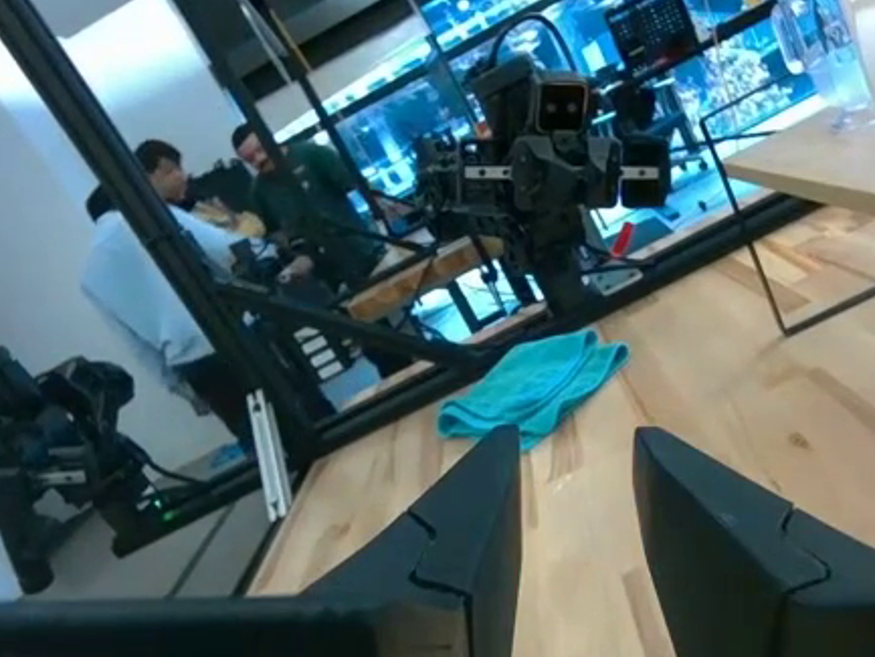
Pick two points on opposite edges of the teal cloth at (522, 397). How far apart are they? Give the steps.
Actual span ≈ 16.0 cm
Endpoints: (473, 438), (597, 338)
Span in the image = √((597 - 473)² + (438 - 338)²) = 159 px
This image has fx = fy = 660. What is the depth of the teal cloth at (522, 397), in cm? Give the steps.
Distance = focal length × actual span / span in the image = 660 × 16.0 / 159 = 66.4 cm
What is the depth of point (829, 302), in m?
0.529
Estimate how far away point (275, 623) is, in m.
0.034
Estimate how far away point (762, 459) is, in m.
0.396
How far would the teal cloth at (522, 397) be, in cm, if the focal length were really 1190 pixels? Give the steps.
Distance = focal length × actual span / span in the image = 1190 × 16.0 / 159 = 119.7 cm
